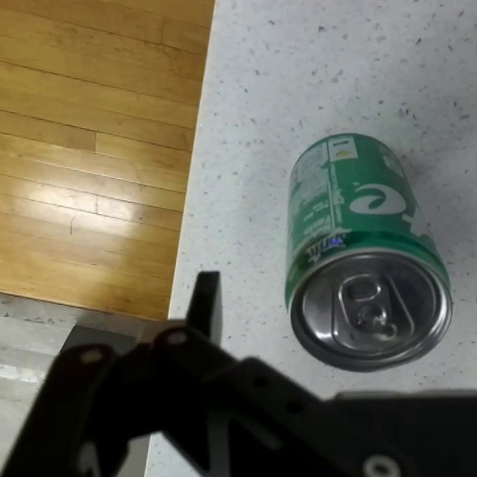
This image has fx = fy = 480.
To grasp the green can, what opening width is needed?
=> 5.0 cm
I'd like the distance from the camera to the green can.
=> 15.4 cm
